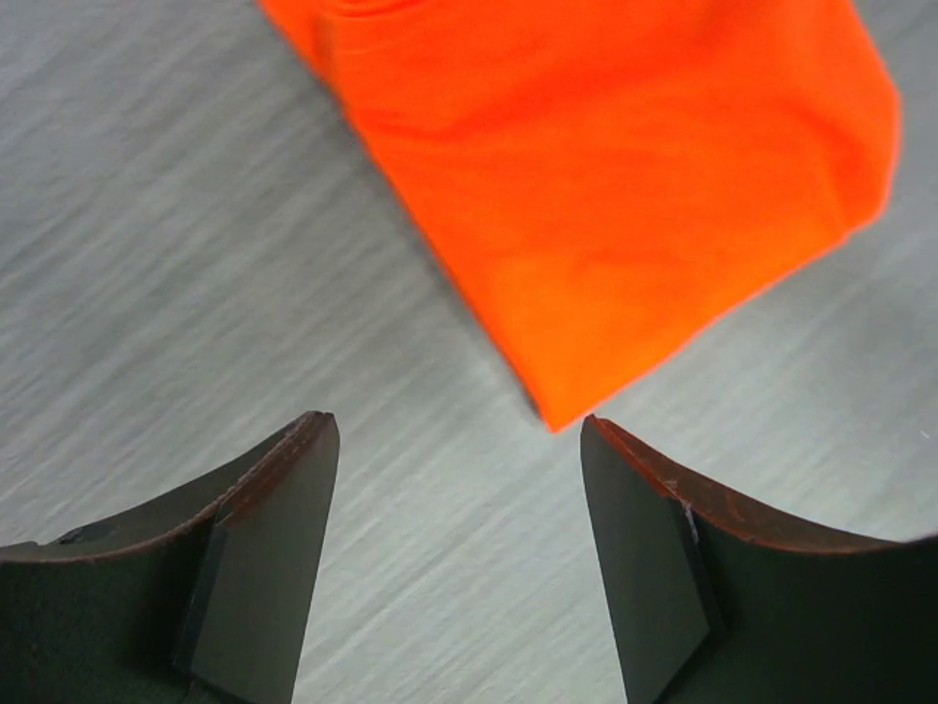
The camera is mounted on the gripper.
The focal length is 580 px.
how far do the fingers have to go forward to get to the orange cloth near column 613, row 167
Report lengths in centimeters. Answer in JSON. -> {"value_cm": 10.4}
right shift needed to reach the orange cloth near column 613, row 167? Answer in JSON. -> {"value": true}
